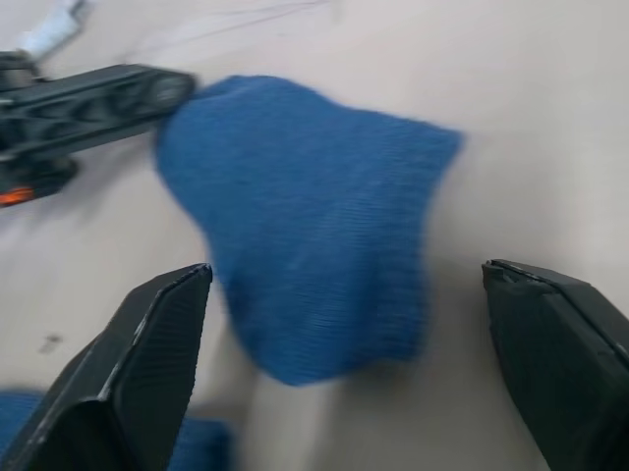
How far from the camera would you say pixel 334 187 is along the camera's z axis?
11.2 cm

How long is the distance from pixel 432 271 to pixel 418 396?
3.0cm

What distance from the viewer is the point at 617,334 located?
61 mm

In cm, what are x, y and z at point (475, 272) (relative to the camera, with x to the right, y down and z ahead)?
(4.2, 0.9, 9.7)

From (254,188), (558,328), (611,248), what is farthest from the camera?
(254,188)

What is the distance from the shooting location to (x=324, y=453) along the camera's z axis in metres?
0.086

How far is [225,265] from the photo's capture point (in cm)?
11.2

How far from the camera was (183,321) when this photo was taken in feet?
0.261

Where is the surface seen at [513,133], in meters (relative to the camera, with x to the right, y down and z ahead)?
(0.061, -0.030, 0.114)

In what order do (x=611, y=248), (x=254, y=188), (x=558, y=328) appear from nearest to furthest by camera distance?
1. (x=558, y=328)
2. (x=611, y=248)
3. (x=254, y=188)

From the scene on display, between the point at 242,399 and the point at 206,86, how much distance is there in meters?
0.136

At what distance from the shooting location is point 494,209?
0.338 ft

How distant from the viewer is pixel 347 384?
0.298 feet

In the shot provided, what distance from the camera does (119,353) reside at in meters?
0.061

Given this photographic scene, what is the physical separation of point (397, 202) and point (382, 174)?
0.034 ft

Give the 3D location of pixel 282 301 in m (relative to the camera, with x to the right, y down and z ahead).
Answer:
(-0.007, 0.017, 0.100)

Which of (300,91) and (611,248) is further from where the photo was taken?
(300,91)

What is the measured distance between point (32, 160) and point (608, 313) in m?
0.192

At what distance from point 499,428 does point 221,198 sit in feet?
0.321

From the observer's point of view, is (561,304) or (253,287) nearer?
(561,304)

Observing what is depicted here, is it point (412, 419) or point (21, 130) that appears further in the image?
point (21, 130)

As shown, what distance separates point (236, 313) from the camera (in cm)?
10.6

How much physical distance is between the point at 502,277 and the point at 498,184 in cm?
3.3
